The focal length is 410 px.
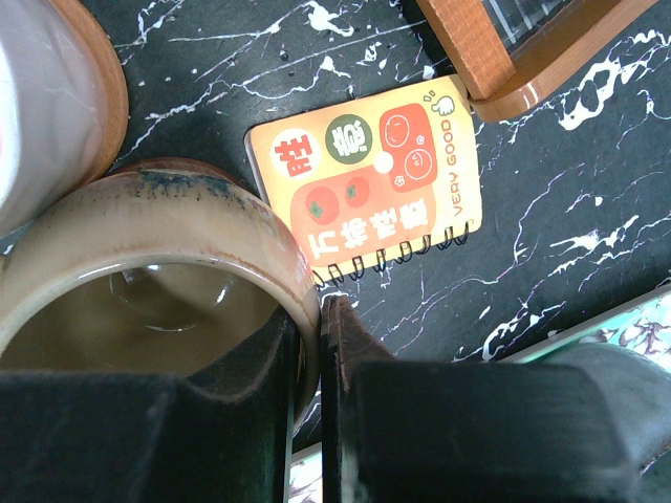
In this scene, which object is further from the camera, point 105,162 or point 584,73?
point 584,73

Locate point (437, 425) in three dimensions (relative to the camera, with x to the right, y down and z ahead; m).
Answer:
(0.008, 0.013, 0.031)

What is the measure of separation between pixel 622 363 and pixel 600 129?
13.2 cm

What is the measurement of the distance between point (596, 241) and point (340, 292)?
6.57 inches

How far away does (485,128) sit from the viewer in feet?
0.697

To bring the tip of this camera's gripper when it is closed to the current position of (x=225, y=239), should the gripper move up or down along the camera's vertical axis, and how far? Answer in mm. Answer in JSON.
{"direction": "up", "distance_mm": 21}

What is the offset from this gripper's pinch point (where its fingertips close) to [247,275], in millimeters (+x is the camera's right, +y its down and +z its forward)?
(-14, -12, -46)

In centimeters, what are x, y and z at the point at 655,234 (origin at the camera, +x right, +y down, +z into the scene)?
(21.0, -1.4, 26.8)

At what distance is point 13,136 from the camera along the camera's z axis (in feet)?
0.275

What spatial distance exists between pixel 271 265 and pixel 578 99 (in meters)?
0.204

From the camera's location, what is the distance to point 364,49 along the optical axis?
185mm

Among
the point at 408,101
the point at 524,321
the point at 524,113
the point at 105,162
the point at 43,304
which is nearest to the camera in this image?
the point at 43,304

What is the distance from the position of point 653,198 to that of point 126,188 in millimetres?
296

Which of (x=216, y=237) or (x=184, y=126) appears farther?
(x=184, y=126)

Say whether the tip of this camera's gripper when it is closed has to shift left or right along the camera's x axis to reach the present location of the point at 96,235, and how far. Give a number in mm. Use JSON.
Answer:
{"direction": "left", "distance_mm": 49}

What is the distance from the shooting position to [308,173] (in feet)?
0.612

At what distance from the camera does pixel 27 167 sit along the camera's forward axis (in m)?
0.092

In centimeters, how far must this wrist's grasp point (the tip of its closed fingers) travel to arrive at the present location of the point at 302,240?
5.2

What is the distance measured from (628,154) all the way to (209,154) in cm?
23.7

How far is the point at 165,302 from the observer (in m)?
0.185

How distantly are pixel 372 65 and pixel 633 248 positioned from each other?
8.33 inches

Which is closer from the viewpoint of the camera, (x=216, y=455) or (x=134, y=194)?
(x=216, y=455)

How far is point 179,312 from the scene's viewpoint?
187 mm

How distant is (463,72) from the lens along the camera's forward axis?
17.9 cm

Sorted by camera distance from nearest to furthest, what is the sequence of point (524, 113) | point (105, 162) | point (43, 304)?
point (43, 304) → point (105, 162) → point (524, 113)

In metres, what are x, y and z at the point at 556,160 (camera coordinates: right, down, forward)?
(0.123, -0.053, 0.230)

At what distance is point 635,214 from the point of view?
258mm
